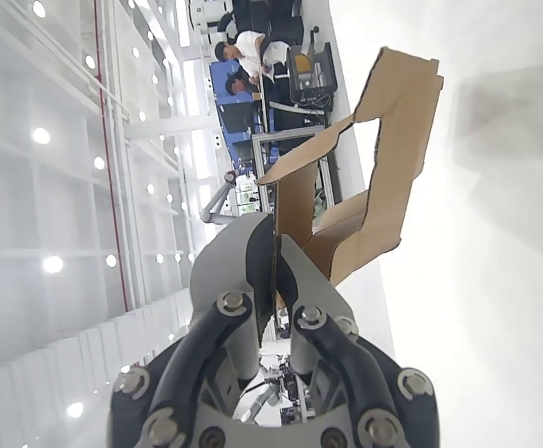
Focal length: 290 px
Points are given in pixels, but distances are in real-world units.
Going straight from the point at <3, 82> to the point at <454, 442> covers 216 inches.
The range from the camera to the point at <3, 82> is 144 inches.
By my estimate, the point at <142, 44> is 260 inches from the camera.
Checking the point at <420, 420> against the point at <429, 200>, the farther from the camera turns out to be the point at <429, 200>.
